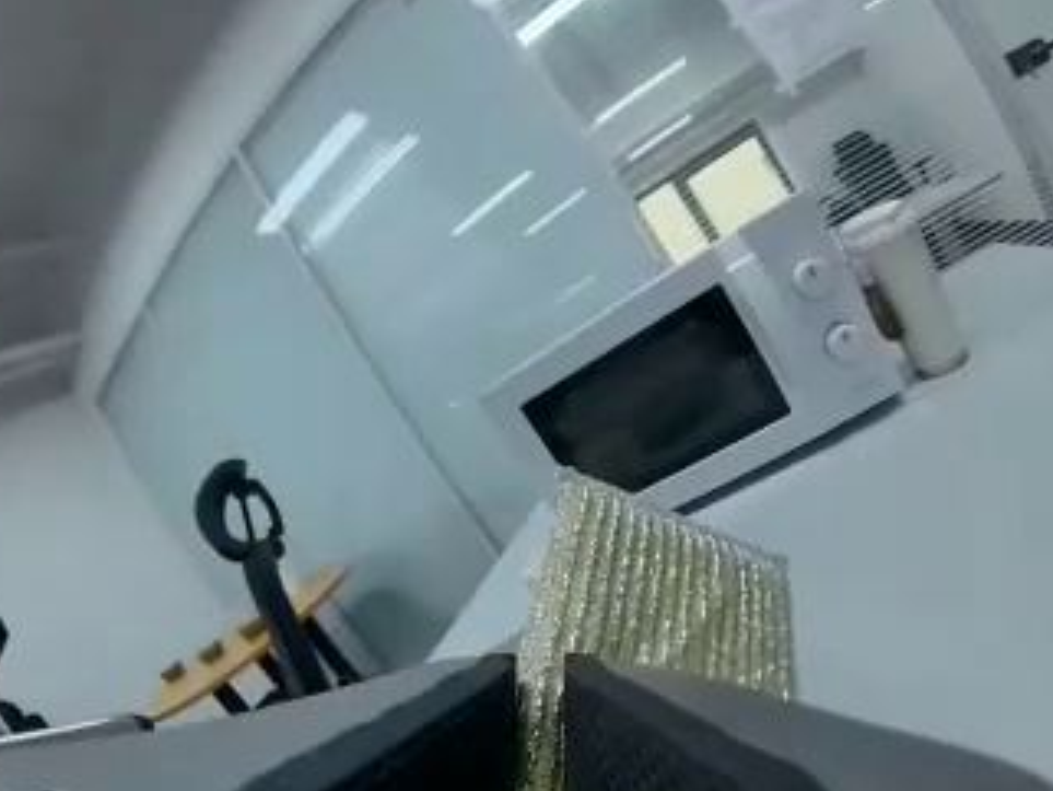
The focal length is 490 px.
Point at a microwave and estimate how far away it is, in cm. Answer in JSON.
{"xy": [749, 352], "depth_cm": 47.5}
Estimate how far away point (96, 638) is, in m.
2.115
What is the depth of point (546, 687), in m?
0.112
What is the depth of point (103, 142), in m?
1.966
